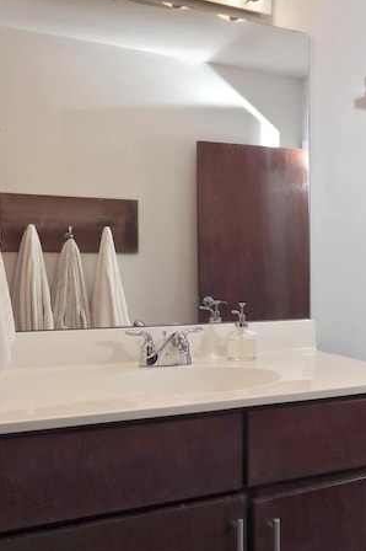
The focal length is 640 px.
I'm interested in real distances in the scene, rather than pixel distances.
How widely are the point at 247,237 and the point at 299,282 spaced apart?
0.24 metres

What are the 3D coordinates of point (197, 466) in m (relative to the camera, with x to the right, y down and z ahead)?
(0.03, 0.38, 1.28)

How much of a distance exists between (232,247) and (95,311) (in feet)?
1.55

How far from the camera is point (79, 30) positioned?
180 cm

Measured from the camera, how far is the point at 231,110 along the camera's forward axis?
1987mm

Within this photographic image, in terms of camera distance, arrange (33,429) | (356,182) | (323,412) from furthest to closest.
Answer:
1. (356,182)
2. (323,412)
3. (33,429)

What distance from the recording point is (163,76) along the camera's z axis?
1904 mm

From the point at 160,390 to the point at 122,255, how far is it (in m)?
0.42

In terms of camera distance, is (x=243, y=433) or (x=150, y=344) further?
(x=150, y=344)

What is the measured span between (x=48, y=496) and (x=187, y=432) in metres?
0.28

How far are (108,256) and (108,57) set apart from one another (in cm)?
57

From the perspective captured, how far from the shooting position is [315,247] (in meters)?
2.12

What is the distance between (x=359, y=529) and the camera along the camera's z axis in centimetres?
143

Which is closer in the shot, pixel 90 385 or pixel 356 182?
pixel 90 385

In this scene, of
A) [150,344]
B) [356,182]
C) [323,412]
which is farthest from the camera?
[356,182]

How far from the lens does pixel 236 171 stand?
1986 mm

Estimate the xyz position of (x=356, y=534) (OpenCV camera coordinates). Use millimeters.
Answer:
(392, 580, 1425)

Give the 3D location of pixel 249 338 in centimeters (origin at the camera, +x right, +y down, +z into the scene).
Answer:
(20, 19, 188)

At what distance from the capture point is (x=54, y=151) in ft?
5.82

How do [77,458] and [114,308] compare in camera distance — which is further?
[114,308]

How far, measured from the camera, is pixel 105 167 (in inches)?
72.2

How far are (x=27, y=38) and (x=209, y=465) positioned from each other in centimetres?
120

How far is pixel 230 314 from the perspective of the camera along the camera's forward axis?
1.97m
